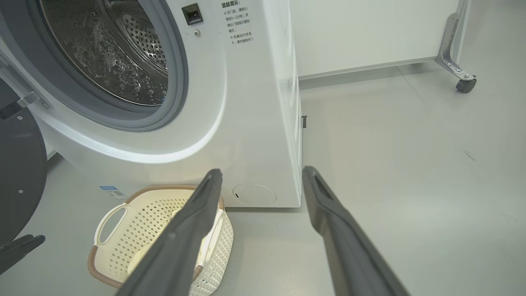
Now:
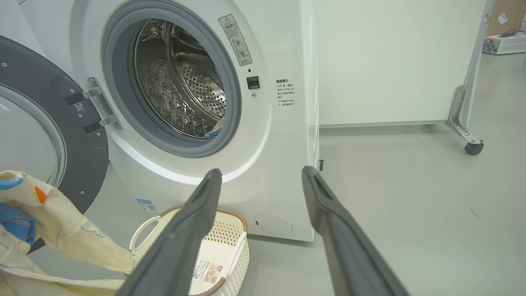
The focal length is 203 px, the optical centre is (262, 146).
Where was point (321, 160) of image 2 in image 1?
[304, 116]
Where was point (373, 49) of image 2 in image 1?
out of view
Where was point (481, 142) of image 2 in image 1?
[473, 77]
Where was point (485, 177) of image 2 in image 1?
[478, 115]
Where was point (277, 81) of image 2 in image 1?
[223, 5]
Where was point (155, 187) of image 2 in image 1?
[115, 171]
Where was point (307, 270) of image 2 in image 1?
[297, 236]
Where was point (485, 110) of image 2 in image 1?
[475, 43]
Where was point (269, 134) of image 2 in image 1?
[228, 88]
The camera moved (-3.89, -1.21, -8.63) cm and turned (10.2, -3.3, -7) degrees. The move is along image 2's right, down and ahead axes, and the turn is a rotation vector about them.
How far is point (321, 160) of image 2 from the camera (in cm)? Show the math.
Match in image 1: (304, 116)
Lens distortion: small
With the camera's turn undone = (304, 116) rotated by (-10.2, 3.3, 7) degrees = (317, 158)
Disparity in x = 317 - 321 = -4 px, too small to triangulate
Estimated depth ≈ 89.2 cm
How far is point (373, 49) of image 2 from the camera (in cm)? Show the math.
Match in image 1: out of view, so can't triangulate
Estimated depth ≈ 80.0 cm
